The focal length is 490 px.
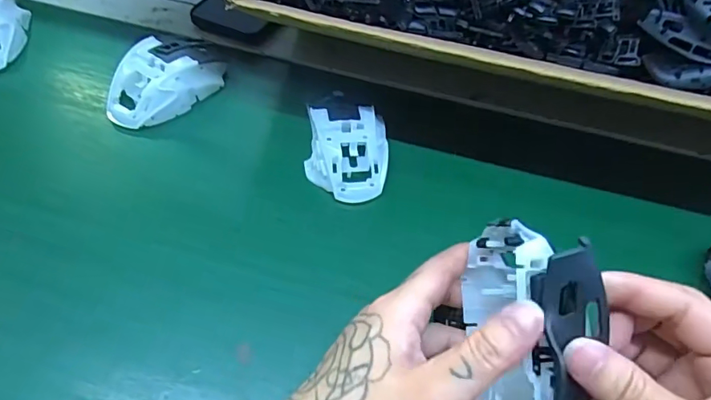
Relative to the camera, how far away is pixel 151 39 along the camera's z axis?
428 mm

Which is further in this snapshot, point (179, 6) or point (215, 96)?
point (179, 6)

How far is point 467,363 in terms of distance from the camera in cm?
20.1

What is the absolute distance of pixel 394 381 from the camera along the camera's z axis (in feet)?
0.67

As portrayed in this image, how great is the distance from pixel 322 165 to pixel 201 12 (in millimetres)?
237

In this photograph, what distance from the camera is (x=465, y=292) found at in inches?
11.03

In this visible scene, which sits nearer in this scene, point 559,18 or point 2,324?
point 2,324

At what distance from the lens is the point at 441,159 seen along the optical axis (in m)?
0.42

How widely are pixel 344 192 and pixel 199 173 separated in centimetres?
12.6

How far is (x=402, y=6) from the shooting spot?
1.173 ft

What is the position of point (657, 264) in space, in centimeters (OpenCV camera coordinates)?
(22.1, 4.7, 35.7)

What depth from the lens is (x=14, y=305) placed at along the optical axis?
0.34 metres

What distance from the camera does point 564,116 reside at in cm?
49.5

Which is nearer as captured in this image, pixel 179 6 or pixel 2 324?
pixel 2 324

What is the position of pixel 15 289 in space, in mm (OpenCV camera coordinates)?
(-236, 62, 341)

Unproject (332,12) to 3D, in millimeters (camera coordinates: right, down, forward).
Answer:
(-17, -138, 360)

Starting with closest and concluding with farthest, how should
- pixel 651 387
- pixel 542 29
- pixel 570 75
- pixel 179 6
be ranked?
1. pixel 651 387
2. pixel 570 75
3. pixel 542 29
4. pixel 179 6

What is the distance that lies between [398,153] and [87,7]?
1.195 ft

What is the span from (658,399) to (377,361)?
0.11m

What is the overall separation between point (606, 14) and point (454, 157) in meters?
0.16

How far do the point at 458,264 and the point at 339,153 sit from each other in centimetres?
14.7

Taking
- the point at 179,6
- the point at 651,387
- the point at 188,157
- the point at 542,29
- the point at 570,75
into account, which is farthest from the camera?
the point at 179,6

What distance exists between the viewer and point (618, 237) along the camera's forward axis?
374 mm
